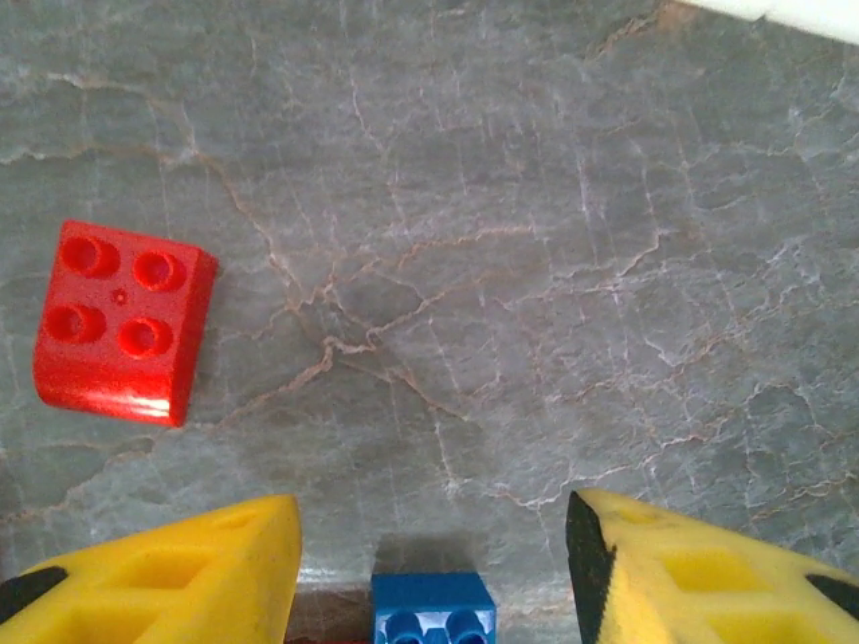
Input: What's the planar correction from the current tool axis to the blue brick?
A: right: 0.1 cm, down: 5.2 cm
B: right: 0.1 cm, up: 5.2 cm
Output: A
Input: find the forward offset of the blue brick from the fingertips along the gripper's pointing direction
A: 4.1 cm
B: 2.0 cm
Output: B
